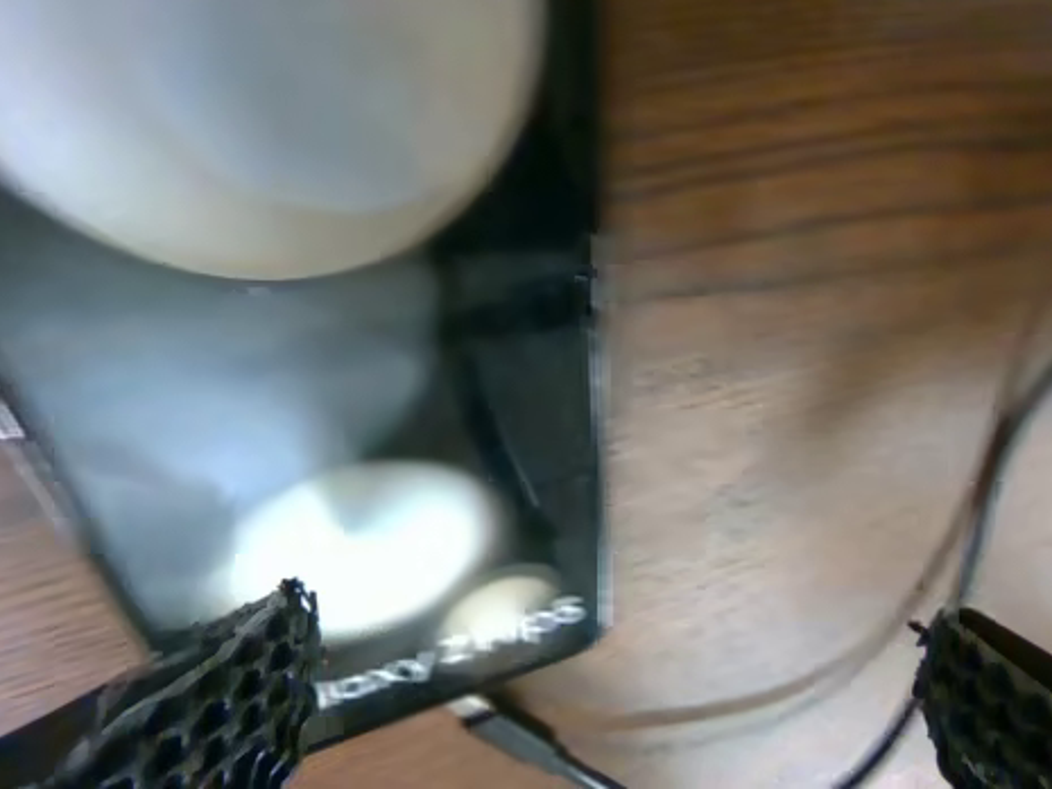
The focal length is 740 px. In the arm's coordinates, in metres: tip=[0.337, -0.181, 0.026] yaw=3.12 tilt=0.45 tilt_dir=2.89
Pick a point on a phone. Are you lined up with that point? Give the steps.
Phone: at (523, 430)
Going straight down, the gripper lands at: (540, 483)
Error right in the picture: about -0.002 m
Error up in the picture: about 0.011 m
Picture right, in the arm's axes = (cos(yaw), sin(yaw)) = (cos(3.12), sin(3.12)) = (-1.000, 0.022)
Picture up, in the arm's axes = (-sin(yaw), cos(yaw)) = (-0.022, -1.000)
Move = error right * picture right + error up * picture up = -0.002 * (-1.000, 0.022) + 0.011 * (-0.022, -1.000) = (0.002, -0.011) m
Goal = tip + move = (0.337, -0.181) + (0.002, -0.011) = (0.339, -0.192) m
Length of the move = sqrt(0.002^2 + (-0.011)^2) = 0.011 m
Lined up (within 0.02 m)? 0.011 < 0.02, so yes
